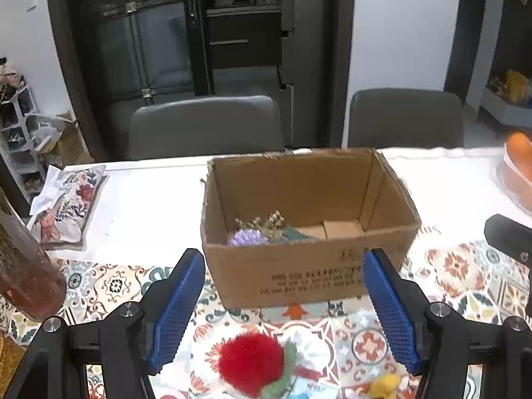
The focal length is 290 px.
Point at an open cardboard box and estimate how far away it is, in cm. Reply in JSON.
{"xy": [311, 273], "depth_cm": 30.4}
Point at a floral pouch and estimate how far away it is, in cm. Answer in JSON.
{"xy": [69, 203], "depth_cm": 43.4}
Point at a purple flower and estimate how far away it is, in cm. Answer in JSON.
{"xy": [248, 237], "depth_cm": 36.9}
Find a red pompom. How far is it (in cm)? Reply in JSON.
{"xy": [251, 362], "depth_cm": 24.5}
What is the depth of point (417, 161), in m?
0.62
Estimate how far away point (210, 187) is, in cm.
33.6
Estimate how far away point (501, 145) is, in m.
2.01
